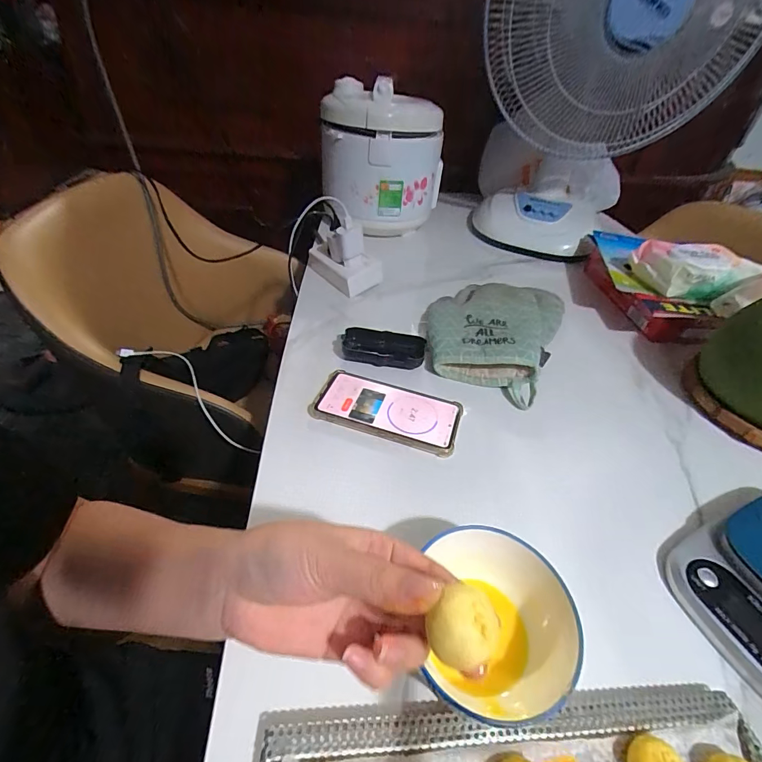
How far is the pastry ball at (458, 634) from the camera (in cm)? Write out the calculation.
Opposite edges: (463, 581), (463, 674)
Physical size across the view ≈ 3.7 cm
Size in pixels = 674 − 581 = 93 px
Focal length ≈ 400 px
Depth = focal length × physical size / size in pixels = 400 × 3.7 / 93 = 15.9 cm
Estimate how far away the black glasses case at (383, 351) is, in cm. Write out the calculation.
Opposite edges: (340, 343), (425, 354)
Physical size across the view ≈ 11.3 cm
Size in pixels = √((425 − 340)² + (354 − 343)²) = 86 px
Depth = focal length × physical size / size in pixels = 400 × 11.3 / 86 = 52.6 cm
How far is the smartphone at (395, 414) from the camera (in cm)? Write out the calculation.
Opposite edges: (319, 393), (457, 431)
Physical size across the view ≈ 16.4 cm
Size in pixels = √((457 − 319)² + (431 − 393)²) = 143 px
Depth = focal length × physical size / size in pixels = 400 × 16.4 / 143 = 45.9 cm
